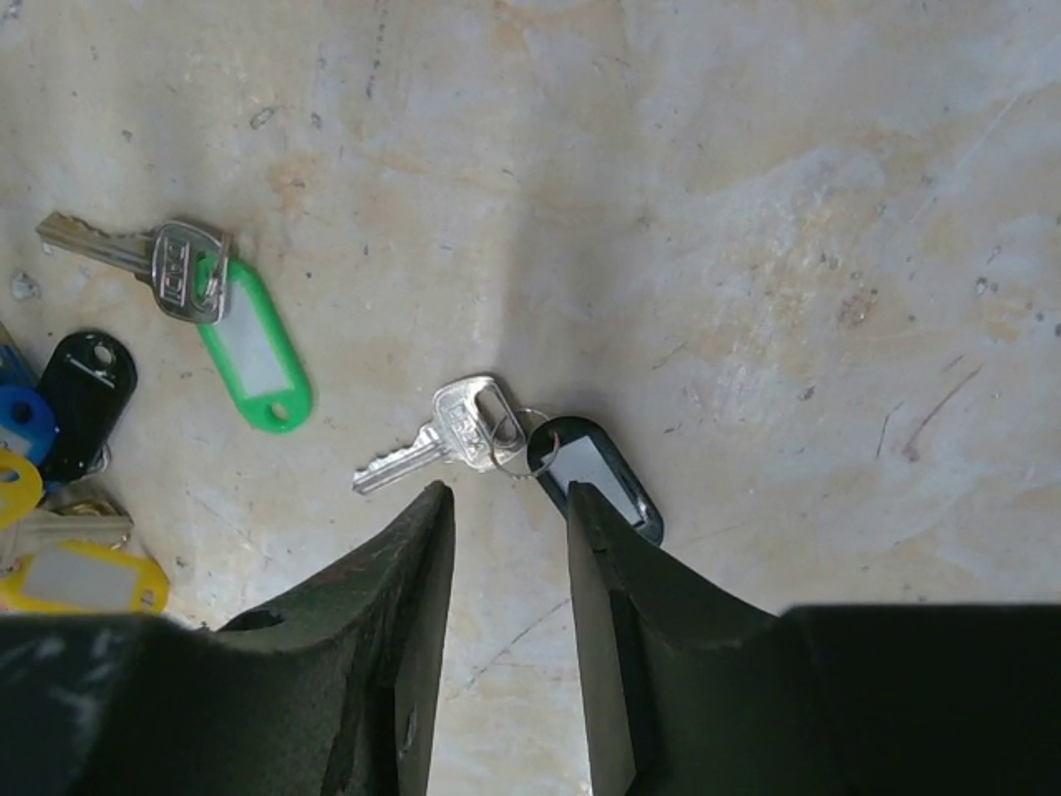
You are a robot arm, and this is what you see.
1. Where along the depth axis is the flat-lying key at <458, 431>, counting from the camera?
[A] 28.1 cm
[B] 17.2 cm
B
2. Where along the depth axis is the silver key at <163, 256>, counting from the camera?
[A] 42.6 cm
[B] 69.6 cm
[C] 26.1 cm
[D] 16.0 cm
D
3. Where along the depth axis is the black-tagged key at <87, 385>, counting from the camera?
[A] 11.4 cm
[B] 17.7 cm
B
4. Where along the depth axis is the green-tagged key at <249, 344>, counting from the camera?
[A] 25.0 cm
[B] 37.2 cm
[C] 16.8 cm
C
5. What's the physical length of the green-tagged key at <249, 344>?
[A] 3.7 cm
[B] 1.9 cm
A
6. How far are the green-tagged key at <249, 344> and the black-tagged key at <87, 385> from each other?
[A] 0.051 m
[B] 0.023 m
A
